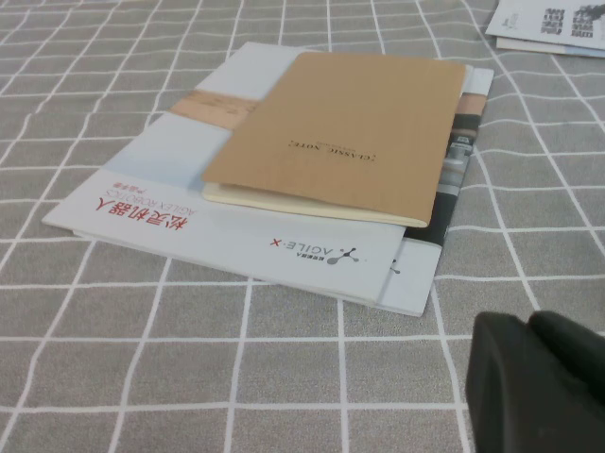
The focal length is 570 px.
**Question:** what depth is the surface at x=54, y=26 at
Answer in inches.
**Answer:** 24.4

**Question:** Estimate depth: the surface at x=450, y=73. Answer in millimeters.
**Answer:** 450

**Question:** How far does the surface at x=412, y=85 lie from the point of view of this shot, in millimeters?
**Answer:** 438

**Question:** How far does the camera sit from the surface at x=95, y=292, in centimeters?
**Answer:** 31.3

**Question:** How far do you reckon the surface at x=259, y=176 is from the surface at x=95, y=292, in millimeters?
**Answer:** 117

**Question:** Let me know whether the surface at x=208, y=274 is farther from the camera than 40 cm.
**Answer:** No

